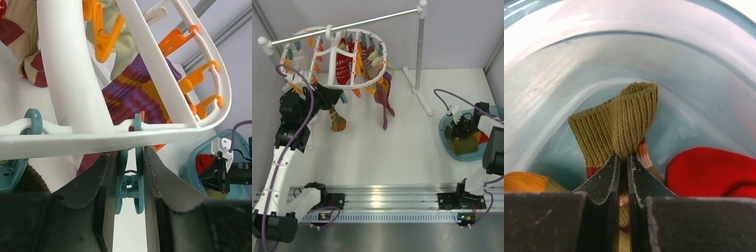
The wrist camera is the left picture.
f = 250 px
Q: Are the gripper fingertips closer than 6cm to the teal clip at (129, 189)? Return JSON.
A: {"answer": true}
